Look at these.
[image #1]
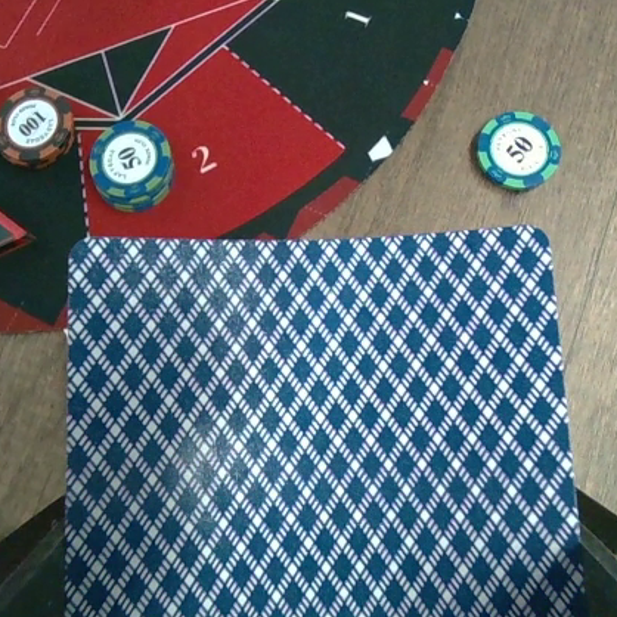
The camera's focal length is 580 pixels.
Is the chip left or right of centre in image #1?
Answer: right
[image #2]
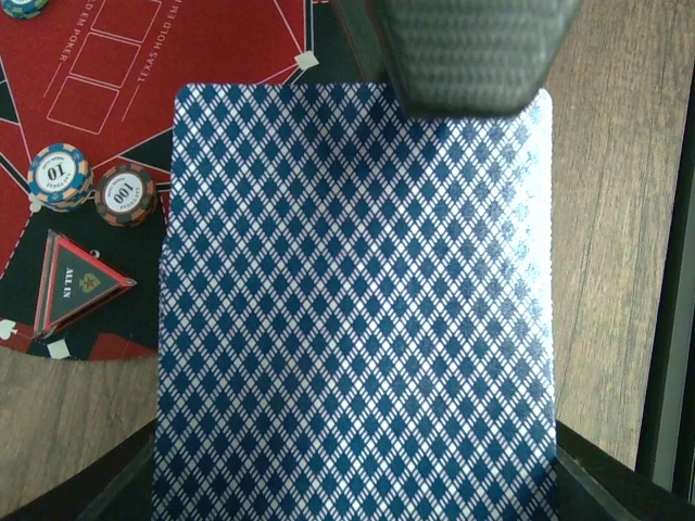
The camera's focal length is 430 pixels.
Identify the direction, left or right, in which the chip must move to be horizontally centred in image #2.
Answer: right
